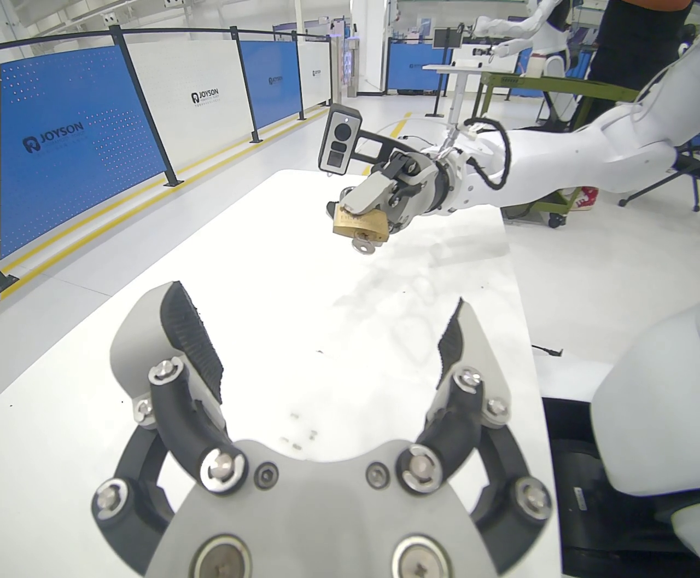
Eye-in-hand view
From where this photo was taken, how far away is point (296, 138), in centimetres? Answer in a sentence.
The z-distance from the camera to point (296, 138) is 351.0 centimetres.
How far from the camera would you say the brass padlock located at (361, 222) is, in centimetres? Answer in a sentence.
Looking through the camera, the brass padlock located at (361, 222) is about 20.7 centimetres away.
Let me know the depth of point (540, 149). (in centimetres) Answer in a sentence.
Relative to the camera, point (540, 149) sits at a depth of 33.9 centimetres.
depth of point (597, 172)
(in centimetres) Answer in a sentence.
Point (597, 172) is at a depth of 36.0 centimetres.
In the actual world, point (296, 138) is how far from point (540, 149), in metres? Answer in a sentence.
Between point (296, 138) and point (540, 149), the distance is 3.775 metres.
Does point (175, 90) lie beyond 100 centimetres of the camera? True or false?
True
